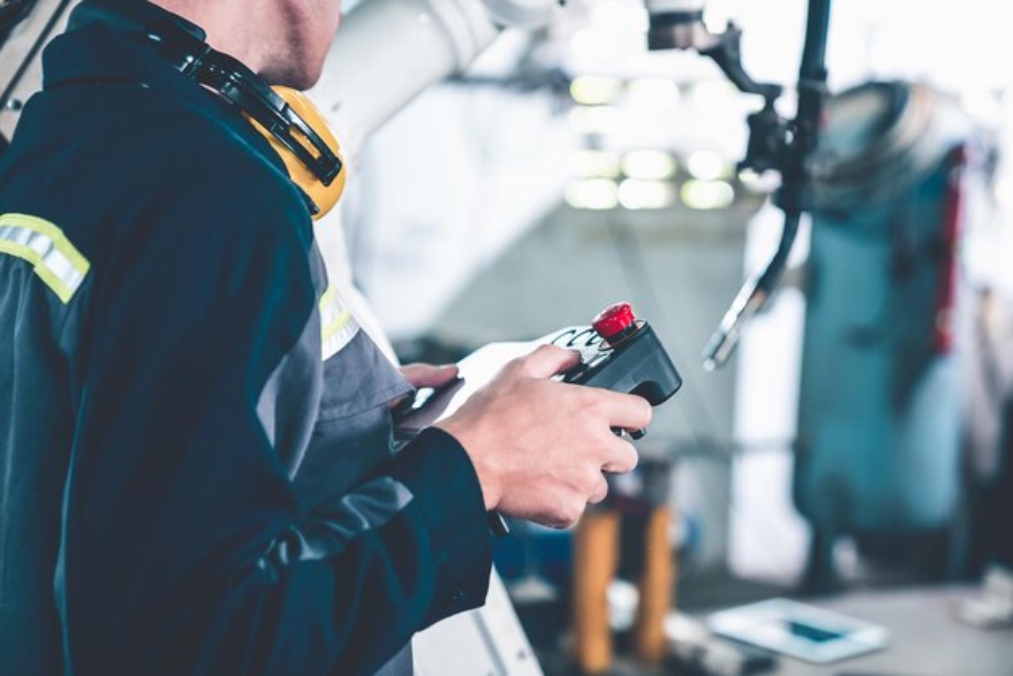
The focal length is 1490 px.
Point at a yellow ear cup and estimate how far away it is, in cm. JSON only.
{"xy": [300, 167], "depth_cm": 106.6}
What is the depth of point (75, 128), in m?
0.917
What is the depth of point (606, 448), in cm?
99.2
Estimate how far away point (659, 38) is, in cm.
132.8
